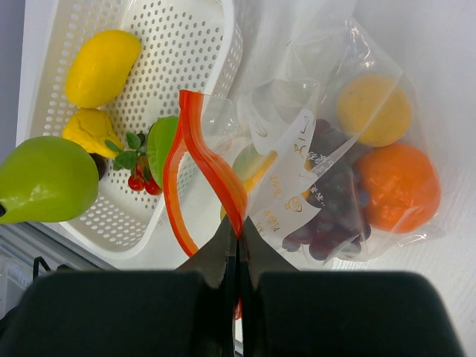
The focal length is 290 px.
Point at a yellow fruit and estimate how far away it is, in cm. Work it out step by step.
Location: (103, 63)
Endpoints: (82, 106), (120, 30)
Span in pixels = sqrt((120 - 82)**2 + (106 - 30)**2) = 85 px
Physical span ~ 11.1 cm
Depth = focal length * physical span / span in pixels = 290 * 11.1 / 85 = 37.9 cm
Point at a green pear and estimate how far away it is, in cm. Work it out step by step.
Location: (48, 175)
Endpoints: (47, 137), (50, 221)
Span in pixels = sqrt((50 - 47)**2 + (221 - 137)**2) = 84 px
Physical span ~ 7.0 cm
Depth = focal length * physical span / span in pixels = 290 * 7.0 / 84 = 24.2 cm
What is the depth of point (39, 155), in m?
0.224
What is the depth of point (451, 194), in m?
0.285
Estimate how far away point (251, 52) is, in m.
0.344
